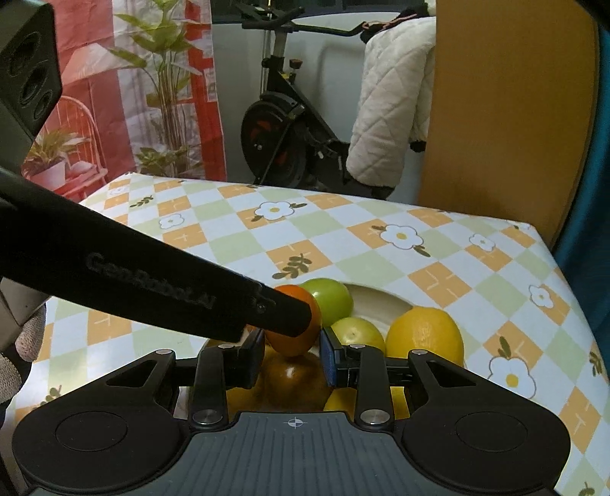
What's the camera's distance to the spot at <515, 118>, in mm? That's 320 mm.
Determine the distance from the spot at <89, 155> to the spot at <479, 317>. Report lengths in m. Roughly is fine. Looks like 1.12 m.
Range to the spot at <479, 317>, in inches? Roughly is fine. It's 9 in away.
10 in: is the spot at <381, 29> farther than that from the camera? yes
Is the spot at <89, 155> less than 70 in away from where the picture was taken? yes
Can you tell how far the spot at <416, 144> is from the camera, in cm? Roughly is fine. About 67 cm from the camera.
